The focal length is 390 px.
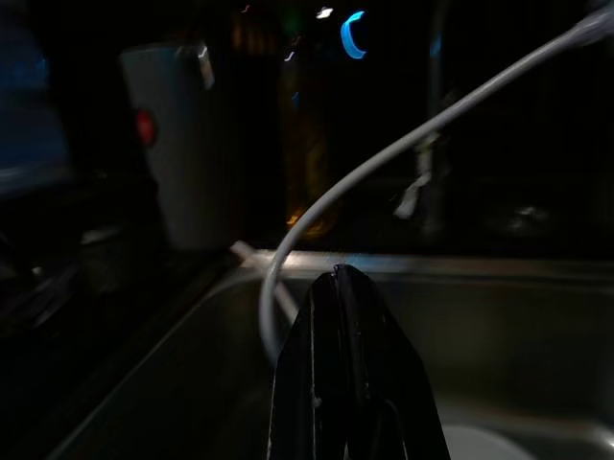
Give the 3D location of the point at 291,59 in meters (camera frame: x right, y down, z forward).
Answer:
(-0.016, -0.184, 0.437)

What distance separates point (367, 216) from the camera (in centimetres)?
53.4

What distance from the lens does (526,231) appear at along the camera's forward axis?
0.437 metres

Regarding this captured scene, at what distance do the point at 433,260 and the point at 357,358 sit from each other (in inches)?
15.46

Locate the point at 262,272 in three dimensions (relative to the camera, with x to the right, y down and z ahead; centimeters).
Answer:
(-5.3, 6.1, 48.0)

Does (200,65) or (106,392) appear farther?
(200,65)

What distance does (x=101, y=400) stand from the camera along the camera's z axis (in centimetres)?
30.2

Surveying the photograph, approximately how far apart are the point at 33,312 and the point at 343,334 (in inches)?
14.73

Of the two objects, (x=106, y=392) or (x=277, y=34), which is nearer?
(x=106, y=392)

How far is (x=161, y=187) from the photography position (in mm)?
473

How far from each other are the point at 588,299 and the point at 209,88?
44.9 cm

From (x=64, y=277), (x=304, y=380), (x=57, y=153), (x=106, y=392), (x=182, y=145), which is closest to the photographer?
(x=304, y=380)

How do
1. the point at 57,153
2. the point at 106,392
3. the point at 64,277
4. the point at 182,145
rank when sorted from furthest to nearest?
the point at 57,153, the point at 182,145, the point at 64,277, the point at 106,392

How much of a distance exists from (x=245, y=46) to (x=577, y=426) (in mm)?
571

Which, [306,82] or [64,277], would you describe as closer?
[64,277]

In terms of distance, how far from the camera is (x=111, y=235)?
0.563 meters

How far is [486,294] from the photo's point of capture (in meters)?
0.411

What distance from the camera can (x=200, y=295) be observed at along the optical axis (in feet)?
1.456

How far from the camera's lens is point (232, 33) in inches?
19.05

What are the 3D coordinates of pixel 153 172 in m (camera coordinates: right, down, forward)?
(-0.183, -0.062, 0.470)

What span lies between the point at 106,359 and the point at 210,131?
0.841 ft

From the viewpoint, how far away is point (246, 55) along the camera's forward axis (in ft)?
1.522

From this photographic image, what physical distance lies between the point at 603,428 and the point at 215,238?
1.570ft
